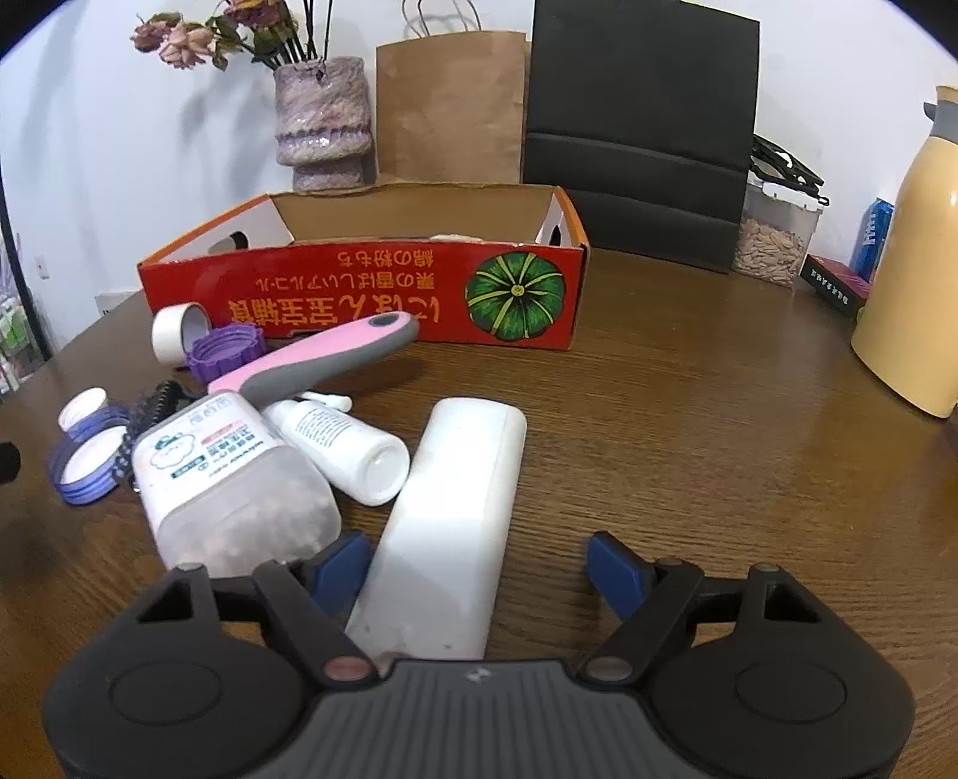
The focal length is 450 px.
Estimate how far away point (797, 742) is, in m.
0.033
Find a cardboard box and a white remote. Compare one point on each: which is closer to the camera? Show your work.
Cardboard box: at (291, 263), depth ≈ 24.7 cm
White remote: at (427, 598), depth ≈ 12.0 cm
Depths: 12.0 < 24.7
Closer to the camera: white remote
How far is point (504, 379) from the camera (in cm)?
25.5
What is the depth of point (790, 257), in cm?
41.4
